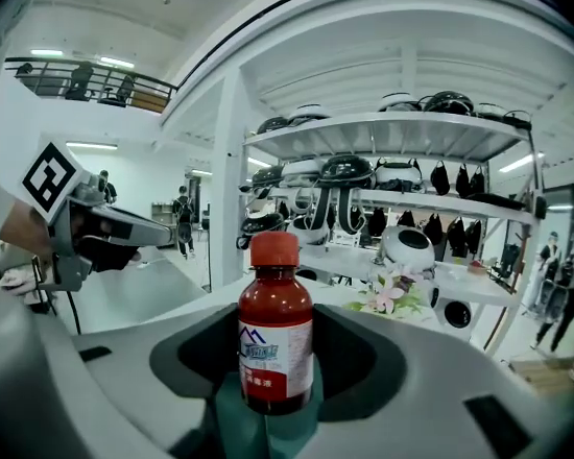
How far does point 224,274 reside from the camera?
133.8 centimetres

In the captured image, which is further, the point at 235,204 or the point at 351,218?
the point at 235,204

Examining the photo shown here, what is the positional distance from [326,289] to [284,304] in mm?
553

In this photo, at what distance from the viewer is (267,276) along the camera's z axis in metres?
0.089

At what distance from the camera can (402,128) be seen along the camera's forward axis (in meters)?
0.717

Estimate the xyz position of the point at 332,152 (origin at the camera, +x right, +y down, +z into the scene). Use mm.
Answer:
(419, -696, 1343)

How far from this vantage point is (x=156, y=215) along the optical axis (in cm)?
358.8

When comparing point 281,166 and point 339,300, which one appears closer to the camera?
point 339,300

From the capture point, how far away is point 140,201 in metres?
3.194

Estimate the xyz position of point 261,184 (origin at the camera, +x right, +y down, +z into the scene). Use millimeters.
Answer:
(-204, -367, 1238)

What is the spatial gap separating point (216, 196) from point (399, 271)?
1.355m

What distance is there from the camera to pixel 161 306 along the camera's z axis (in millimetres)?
1322

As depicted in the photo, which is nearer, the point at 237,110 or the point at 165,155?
the point at 237,110

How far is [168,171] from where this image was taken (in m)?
3.739

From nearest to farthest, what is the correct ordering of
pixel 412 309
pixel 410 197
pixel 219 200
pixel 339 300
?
pixel 412 309 → pixel 339 300 → pixel 410 197 → pixel 219 200

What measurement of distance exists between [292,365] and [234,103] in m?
1.643

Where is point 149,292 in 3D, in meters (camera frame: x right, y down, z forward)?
(-1.699, 0.801, 1.499)

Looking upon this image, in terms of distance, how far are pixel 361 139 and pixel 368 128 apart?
7.68 inches

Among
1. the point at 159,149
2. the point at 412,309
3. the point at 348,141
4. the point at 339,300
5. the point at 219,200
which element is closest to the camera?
the point at 412,309

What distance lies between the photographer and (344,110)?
2.023 metres

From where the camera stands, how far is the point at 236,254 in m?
1.395

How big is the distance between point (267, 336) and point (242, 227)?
1.275 metres

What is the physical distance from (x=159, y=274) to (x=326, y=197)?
2.612 m
